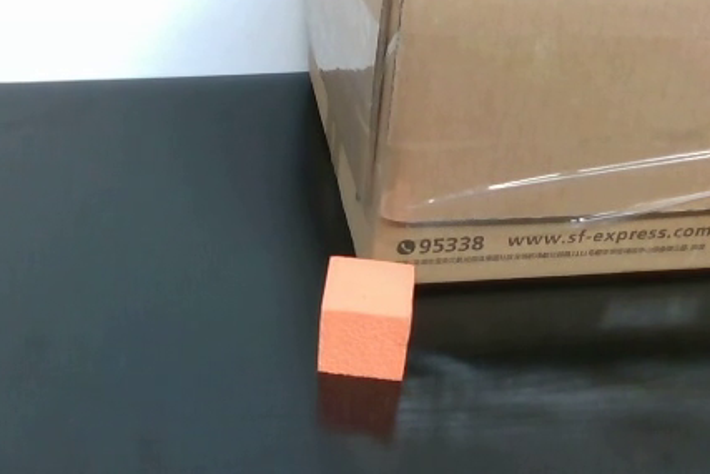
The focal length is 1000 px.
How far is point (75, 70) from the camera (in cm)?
63.0
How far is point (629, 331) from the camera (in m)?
0.459
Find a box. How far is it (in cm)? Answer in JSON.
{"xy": [577, 115], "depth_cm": 41.8}
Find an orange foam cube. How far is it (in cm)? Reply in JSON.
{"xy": [366, 310], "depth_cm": 41.5}
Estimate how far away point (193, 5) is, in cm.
61.0
